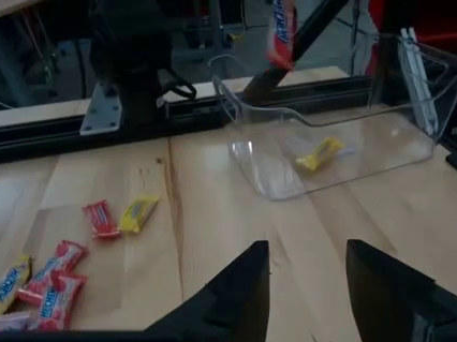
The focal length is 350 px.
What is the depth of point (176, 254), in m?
0.31
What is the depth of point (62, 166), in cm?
42.5
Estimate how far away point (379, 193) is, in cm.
36.4
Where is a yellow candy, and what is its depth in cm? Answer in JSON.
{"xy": [136, 213], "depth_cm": 33.3}
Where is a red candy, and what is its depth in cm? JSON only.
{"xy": [53, 321], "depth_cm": 24.5}
